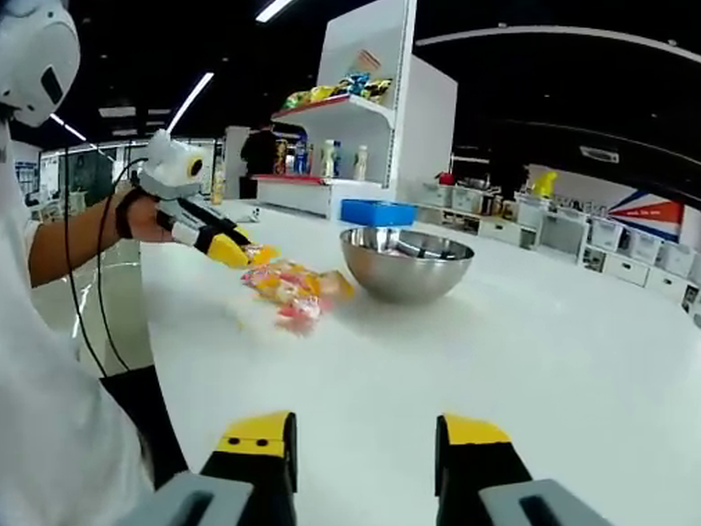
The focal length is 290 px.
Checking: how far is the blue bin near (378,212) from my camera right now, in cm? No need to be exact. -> Approx. 109 cm.
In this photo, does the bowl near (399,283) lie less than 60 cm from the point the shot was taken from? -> Yes.
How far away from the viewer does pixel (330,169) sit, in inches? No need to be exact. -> Approx. 49 in.
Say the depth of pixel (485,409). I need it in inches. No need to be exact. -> Approx. 8 in.
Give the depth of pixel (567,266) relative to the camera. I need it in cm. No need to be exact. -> Approx. 83 cm.
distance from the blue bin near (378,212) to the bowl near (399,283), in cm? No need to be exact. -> Approx. 76 cm.
